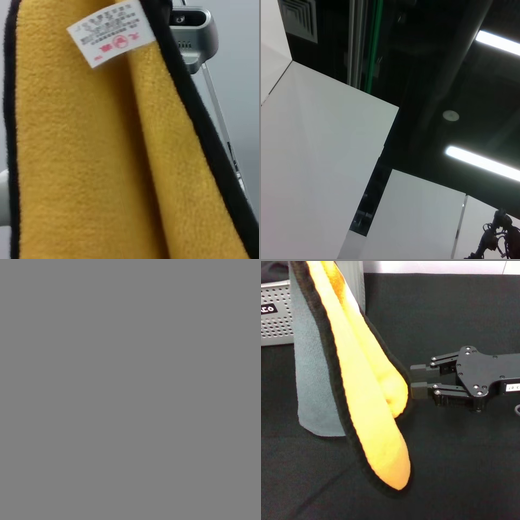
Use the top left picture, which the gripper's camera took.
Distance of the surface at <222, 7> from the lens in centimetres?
71.2
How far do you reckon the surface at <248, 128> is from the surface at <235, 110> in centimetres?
3.1
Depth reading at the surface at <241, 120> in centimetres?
71.3
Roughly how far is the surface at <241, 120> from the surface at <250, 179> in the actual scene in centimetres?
8.4
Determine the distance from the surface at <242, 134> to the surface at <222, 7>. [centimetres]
17.8
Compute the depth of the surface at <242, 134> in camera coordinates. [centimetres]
71.3
